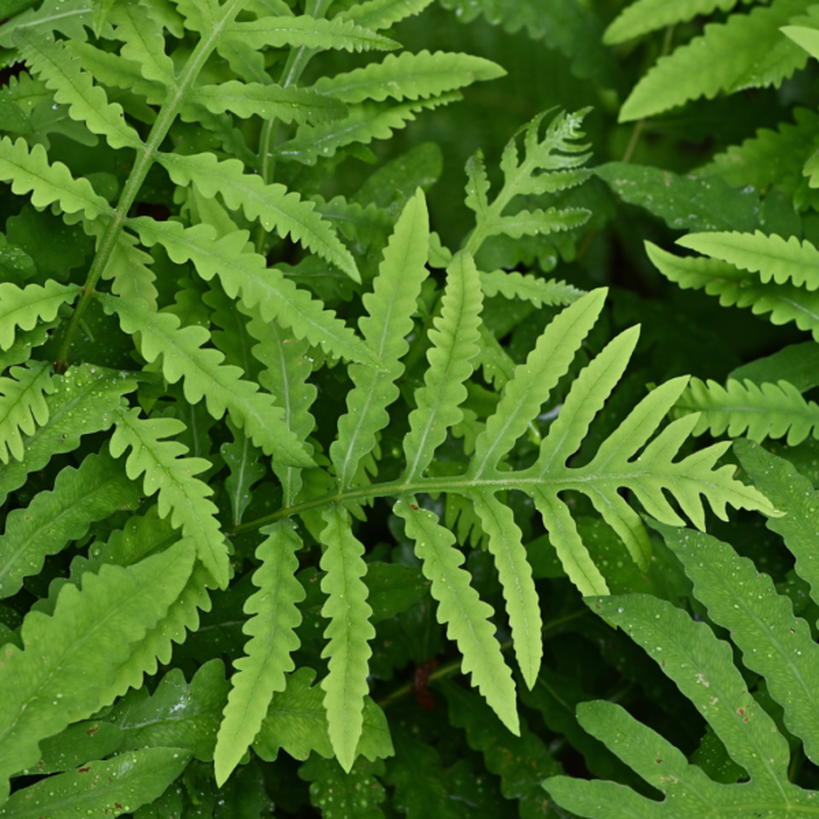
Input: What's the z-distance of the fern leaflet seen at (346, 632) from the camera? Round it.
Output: 44 cm
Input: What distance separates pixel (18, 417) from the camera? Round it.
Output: 45 cm
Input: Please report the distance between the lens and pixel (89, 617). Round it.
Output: 42 cm
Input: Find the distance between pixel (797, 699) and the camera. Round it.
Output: 46 cm
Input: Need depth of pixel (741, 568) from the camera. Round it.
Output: 47 cm
